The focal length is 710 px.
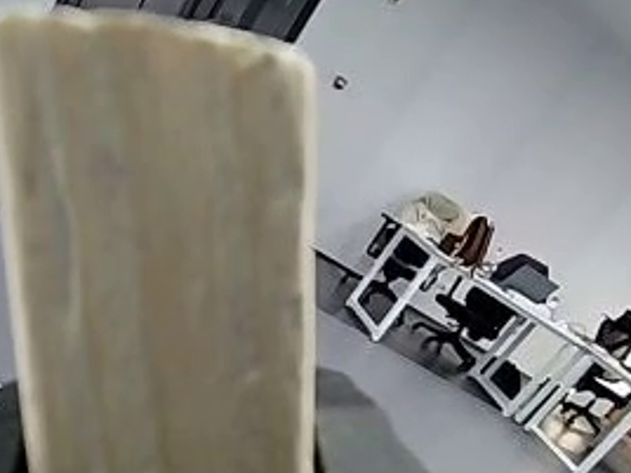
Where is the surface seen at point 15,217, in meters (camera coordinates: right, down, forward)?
(-0.025, -0.002, 0.057)

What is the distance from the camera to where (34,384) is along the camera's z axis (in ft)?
0.186

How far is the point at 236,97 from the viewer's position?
6.0cm

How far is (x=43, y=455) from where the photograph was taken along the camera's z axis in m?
0.057

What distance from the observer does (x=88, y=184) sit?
5.8 cm

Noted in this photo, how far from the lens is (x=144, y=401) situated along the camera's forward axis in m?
0.058

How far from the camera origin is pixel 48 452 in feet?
0.186

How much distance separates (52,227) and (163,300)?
0.035ft

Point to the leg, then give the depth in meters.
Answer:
(158, 450), 0.058 meters

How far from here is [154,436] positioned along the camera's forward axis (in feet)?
0.190

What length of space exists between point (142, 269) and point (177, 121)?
0.48 inches

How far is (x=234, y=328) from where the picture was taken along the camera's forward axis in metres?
0.059

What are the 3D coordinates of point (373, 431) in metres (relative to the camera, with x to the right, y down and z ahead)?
(0.006, 0.020, 0.071)
